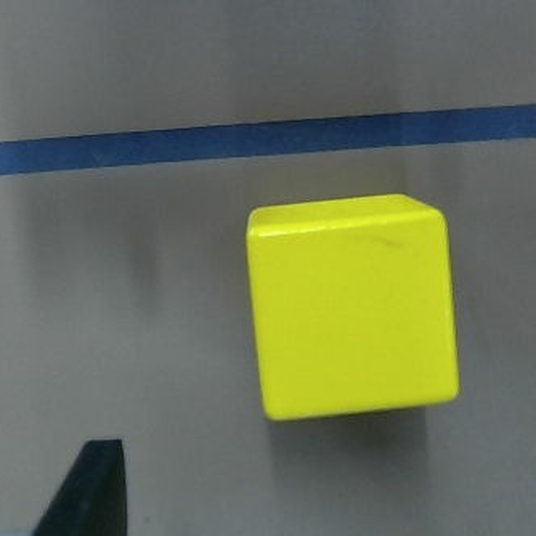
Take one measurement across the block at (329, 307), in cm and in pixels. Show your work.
Real size ≈ 4.9 cm
Edge pixels: (254, 315), (451, 295)
Size in the image = sqrt((451 - 254)^2 + (315 - 295)^2) = 198 px
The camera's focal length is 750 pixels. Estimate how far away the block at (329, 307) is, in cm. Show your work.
Distance from the camera = focal length * real size / size in the image = 750 * 4.9 / 198 = 18.6 cm
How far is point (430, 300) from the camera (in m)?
0.187
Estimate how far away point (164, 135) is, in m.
0.230
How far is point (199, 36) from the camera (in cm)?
22.7
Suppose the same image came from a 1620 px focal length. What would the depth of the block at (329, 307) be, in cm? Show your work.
Distance from the camera = focal length * real size / size in the image = 1620 * 4.9 / 198 = 40.1 cm
